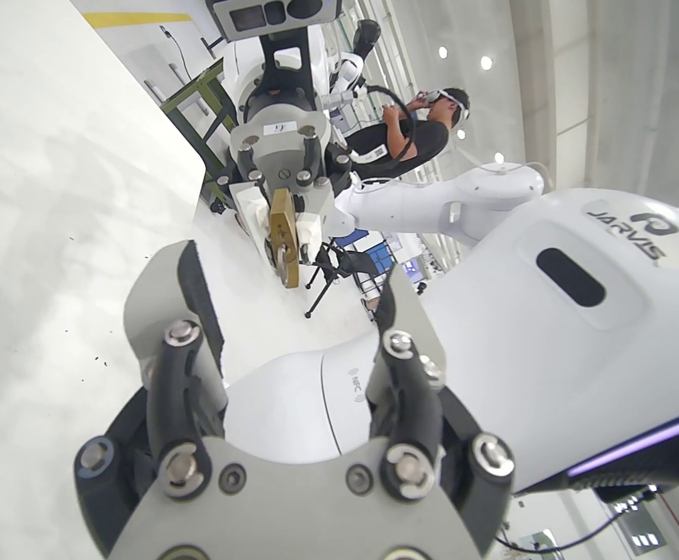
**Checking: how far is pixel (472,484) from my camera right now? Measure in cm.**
6.9 centimeters.

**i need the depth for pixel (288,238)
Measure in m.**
0.149 meters.

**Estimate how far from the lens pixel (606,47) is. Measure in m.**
3.320 meters.

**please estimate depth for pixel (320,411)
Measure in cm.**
33.3 centimeters.

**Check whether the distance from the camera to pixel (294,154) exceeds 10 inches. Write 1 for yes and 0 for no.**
0

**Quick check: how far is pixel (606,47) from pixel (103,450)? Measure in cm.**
524.6 centimeters.

